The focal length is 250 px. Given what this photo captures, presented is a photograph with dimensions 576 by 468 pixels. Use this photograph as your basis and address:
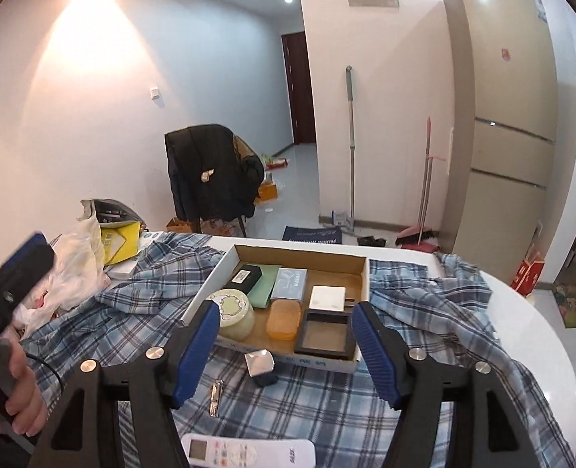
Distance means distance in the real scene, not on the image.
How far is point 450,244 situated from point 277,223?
1330 mm

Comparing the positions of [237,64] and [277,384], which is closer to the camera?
[277,384]

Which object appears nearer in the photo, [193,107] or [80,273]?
[80,273]

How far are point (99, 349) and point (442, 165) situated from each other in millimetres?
1805

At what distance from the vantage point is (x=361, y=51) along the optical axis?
1176 mm

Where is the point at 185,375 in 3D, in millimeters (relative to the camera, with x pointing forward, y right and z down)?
(63, -32, 44)

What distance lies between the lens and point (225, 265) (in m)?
0.412

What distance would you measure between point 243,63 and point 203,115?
1116mm

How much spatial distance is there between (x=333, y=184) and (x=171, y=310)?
5.084 feet

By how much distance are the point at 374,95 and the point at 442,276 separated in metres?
1.356

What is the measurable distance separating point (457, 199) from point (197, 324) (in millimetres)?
1464

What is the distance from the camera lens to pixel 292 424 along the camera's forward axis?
21.1cm

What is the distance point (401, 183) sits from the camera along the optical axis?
5.021ft

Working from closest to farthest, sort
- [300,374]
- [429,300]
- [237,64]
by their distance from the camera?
[300,374], [429,300], [237,64]

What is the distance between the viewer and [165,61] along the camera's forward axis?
5.143ft

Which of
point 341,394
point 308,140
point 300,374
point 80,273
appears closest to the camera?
point 341,394

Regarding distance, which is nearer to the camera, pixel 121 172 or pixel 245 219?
pixel 121 172

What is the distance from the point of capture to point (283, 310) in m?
0.333

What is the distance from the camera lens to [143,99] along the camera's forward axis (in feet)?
4.940

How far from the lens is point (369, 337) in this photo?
0.088 meters

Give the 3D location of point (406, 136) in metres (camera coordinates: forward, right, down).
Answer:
(1.357, 0.758, -0.627)

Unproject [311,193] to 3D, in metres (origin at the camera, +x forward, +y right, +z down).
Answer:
(2.470, 0.235, -0.414)

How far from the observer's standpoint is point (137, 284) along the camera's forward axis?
0.385 metres
